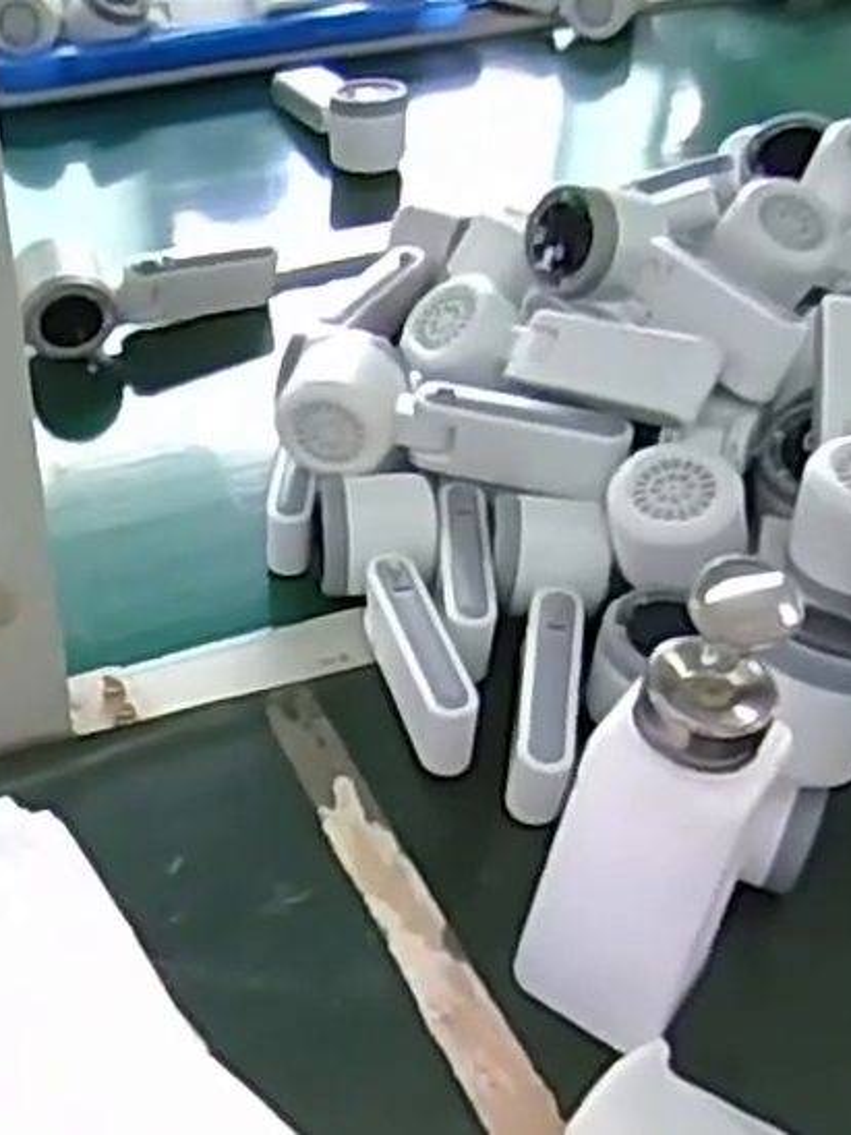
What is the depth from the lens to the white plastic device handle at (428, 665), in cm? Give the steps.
Opposite edges: (378, 556), (467, 770)
Actual span parallel to the image plane: about 10.3 cm
Apparent span = sqrt((467 - 378)^2 + (770 - 556)^2) = 232 px
Focal length: about 1410 px
Depth = focal length * actual span / apparent span = 1410 * 10.3 / 232 = 62.6 cm
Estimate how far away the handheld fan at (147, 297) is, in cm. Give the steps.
Opposite edges: (20, 294), (273, 294)
Actual span parallel to the image plane: about 15.6 cm
Apparent span = 273 - 20 = 253 px
Depth = focal length * actual span / apparent span = 1410 * 15.6 / 253 = 86.9 cm
